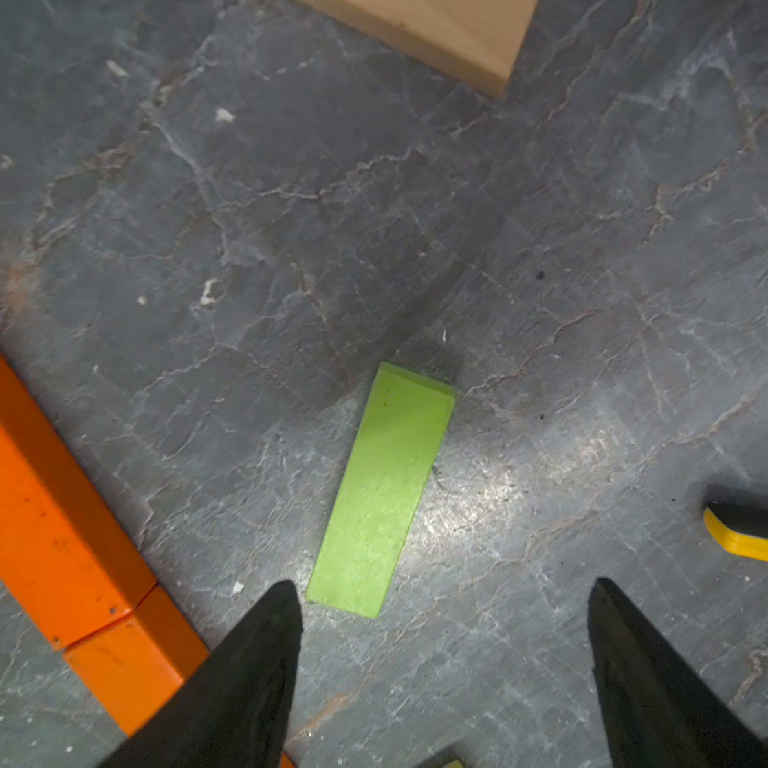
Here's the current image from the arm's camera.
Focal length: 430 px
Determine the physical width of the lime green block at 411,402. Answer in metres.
0.024 metres
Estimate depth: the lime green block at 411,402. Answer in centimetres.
12.9 centimetres
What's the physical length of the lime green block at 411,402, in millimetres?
77 millimetres
